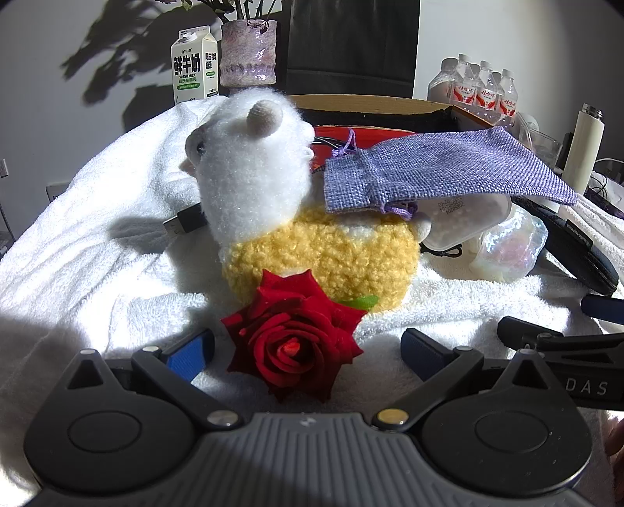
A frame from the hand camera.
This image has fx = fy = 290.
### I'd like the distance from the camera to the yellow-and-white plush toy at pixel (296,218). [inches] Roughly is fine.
5 in or so.

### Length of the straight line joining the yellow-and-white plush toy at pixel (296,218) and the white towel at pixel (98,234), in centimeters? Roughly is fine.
The distance is about 21 cm.

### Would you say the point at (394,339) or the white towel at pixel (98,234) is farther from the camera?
Farther: the white towel at pixel (98,234)

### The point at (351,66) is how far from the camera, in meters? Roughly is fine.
Maybe 0.47 m.

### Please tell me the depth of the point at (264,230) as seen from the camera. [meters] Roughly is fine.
It's roughly 0.13 m from the lens.

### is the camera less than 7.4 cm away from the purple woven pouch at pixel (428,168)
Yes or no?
no

